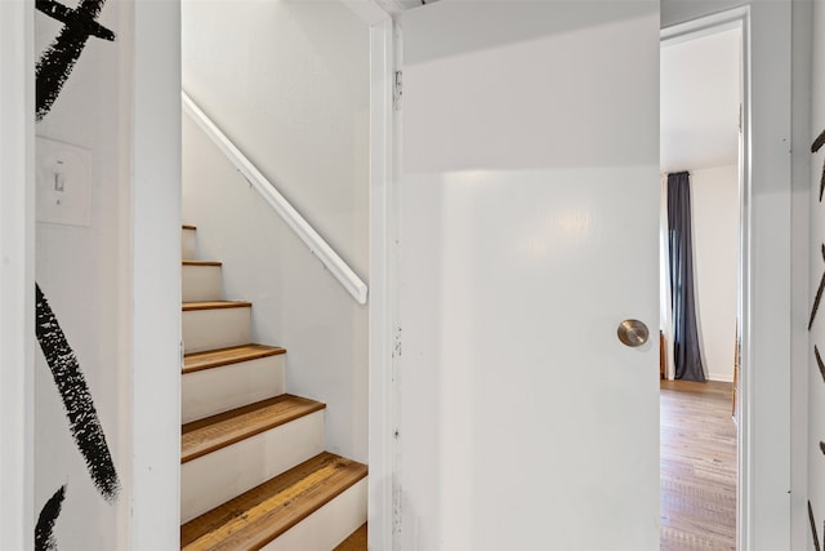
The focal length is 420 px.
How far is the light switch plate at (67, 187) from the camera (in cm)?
59.5
